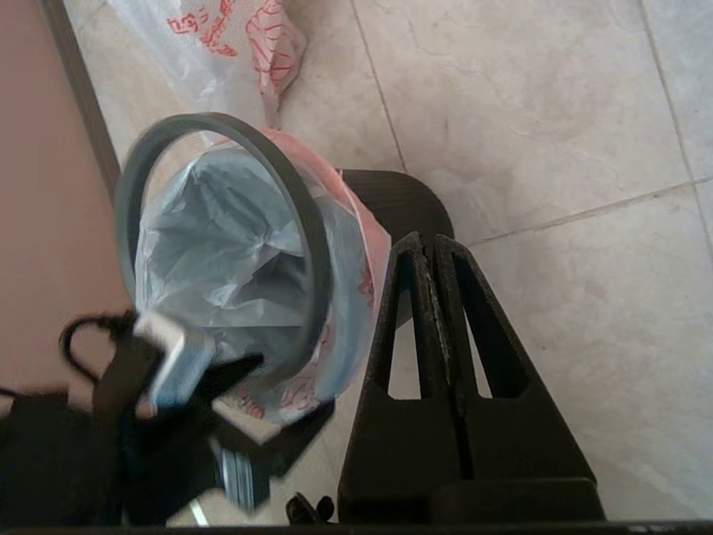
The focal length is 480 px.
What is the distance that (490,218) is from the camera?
22.55 inches

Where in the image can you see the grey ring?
(301, 215)

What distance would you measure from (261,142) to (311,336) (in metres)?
0.159

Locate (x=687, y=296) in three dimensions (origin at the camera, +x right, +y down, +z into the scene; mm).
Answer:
(342, 30, 467)

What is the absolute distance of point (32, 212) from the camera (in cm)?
87.7

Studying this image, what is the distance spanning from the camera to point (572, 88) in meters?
0.489

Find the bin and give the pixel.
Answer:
[405,196]

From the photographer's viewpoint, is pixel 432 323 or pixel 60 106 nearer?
pixel 432 323

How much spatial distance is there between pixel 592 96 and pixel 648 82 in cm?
5.3

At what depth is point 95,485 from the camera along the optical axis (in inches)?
10.25

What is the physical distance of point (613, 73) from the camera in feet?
1.522

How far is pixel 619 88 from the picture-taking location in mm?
464

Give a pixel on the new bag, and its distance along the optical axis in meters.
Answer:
(242, 38), 0.585 meters

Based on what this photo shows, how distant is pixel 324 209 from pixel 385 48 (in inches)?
12.81

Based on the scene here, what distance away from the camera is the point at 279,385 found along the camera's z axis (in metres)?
0.431

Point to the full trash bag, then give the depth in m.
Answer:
[229,245], 0.515 m

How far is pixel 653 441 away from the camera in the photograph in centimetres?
51.6

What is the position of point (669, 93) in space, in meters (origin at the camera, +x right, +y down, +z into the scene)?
(0.304, -0.168, 0.440)

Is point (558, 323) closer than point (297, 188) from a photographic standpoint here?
No

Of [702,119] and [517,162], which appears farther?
[517,162]

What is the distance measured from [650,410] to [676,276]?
0.515ft
